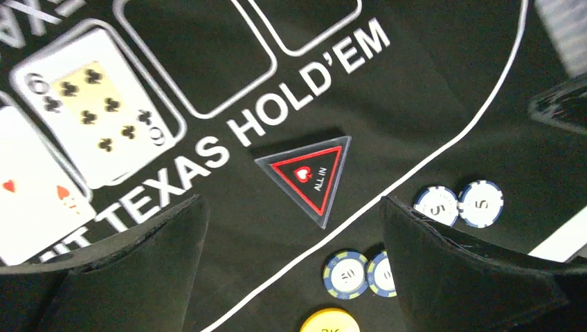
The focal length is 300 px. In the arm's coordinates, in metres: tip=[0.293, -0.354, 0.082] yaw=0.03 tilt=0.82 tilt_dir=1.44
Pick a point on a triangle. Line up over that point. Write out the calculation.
Triangle: at (304, 169)
Spot straight below the gripper: (276, 184)
Error right in the image: about 0.021 m
Error up in the image: about 0.011 m
Image right, in the arm's axes = (cos(yaw), sin(yaw)) = (cos(0.03), sin(0.03)) = (1.000, 0.030)
Image up, in the arm's axes = (-sin(yaw), cos(yaw)) = (-0.030, 1.000)
Move = error right * image right + error up * image up = 0.021 * (1.000, 0.030) + 0.011 * (-0.030, 1.000) = (0.021, 0.012) m
Target = tip + move = (0.293, -0.354) + (0.021, 0.012) = (0.314, -0.342) m
Distance to move = sqrt(0.021^2 + 0.012^2) = 0.024 m
Lined up to begin with (within 0.02 m)? 0.024 >= 0.02, so no
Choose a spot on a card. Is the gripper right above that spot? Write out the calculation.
Card: at (76, 81)
Spot straight below the gripper: (276, 184)
Error right in the image: about -0.131 m
Error up in the image: about 0.072 m
Image right, in the arm's axes = (cos(yaw), sin(yaw)) = (cos(0.03), sin(0.03)) = (1.000, 0.030)
Image up, in the arm's axes = (-sin(yaw), cos(yaw)) = (-0.030, 1.000)
Move = error right * image right + error up * image up = -0.131 * (1.000, 0.030) + 0.072 * (-0.030, 1.000) = (-0.133, 0.068) m
Target = tip + move = (0.293, -0.354) + (-0.133, 0.068) = (0.160, -0.286) m
Distance to move = sqrt((-0.133)^2 + 0.068^2) = 0.149 m
Lined up (within 0.02 m)? 0.149 >= 0.02, so no
